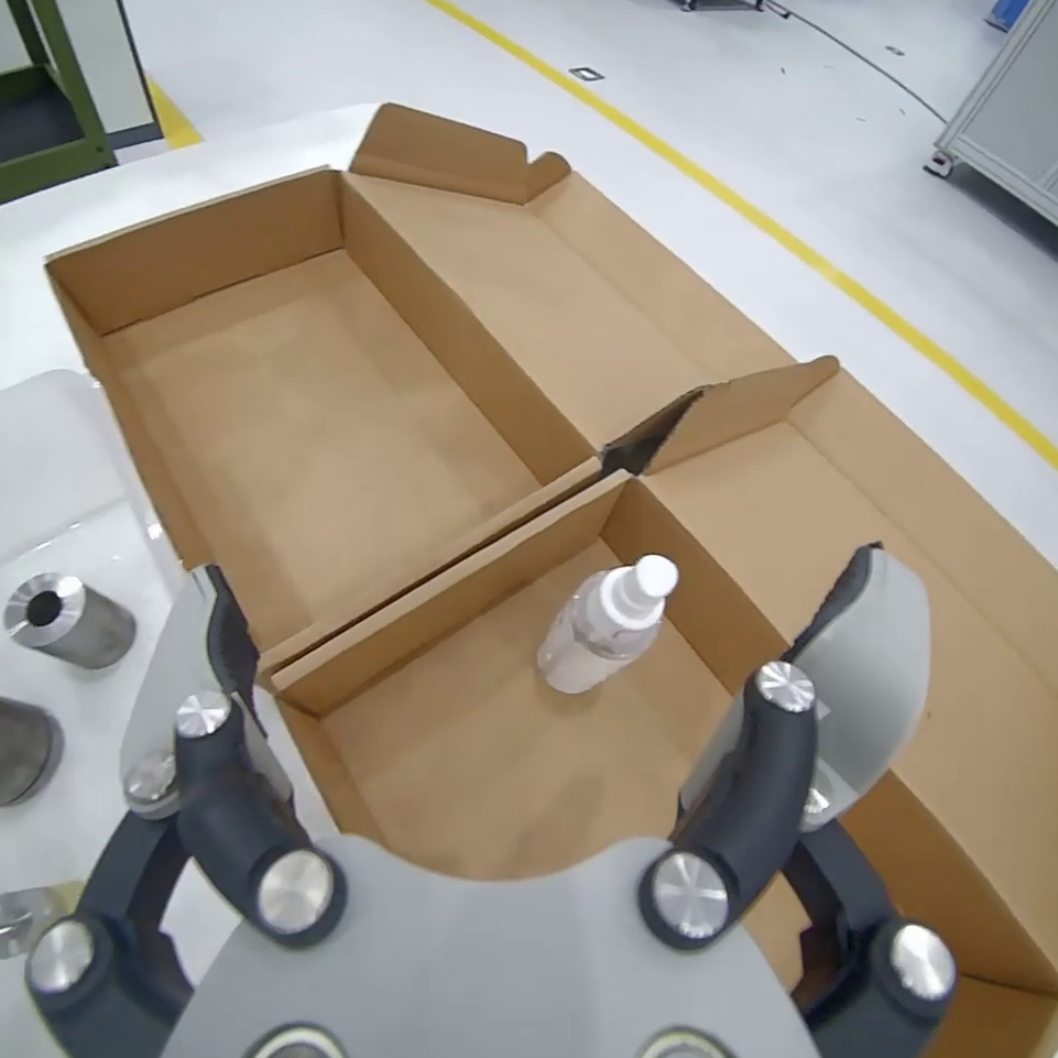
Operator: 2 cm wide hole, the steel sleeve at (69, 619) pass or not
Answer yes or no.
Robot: no
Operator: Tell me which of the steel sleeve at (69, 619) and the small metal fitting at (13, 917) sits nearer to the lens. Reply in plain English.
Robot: Should be the small metal fitting.
